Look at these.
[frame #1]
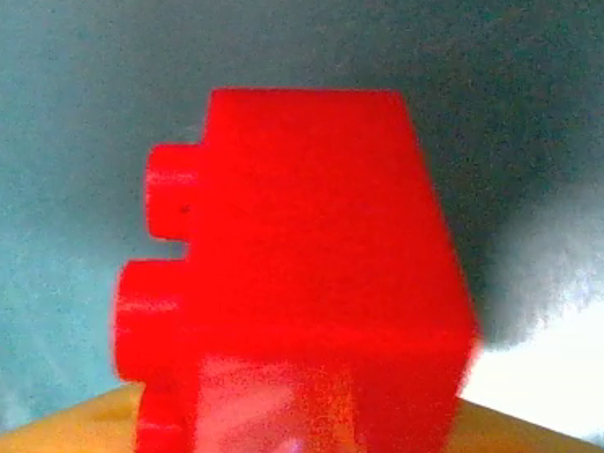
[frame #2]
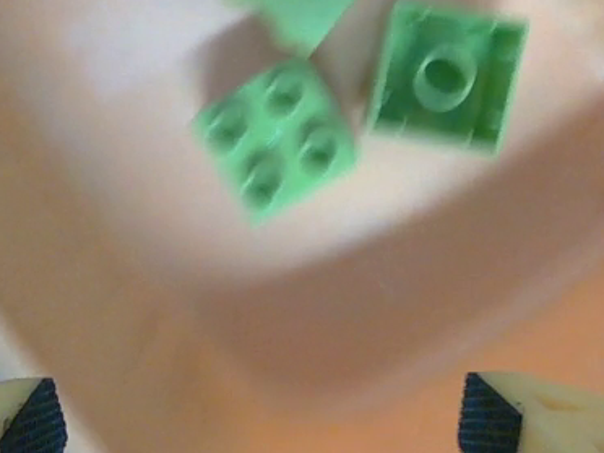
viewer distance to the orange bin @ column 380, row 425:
18.2 cm
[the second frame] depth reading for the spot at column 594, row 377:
15.2 cm
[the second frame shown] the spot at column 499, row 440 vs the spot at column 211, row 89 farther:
the spot at column 211, row 89
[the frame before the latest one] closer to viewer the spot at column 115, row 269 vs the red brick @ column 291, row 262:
the red brick @ column 291, row 262
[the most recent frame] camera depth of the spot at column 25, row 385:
8.6 cm
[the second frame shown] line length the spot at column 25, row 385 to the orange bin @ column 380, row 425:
11.8 cm
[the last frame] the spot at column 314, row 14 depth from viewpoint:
14.0 cm
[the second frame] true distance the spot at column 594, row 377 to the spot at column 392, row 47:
8.9 cm
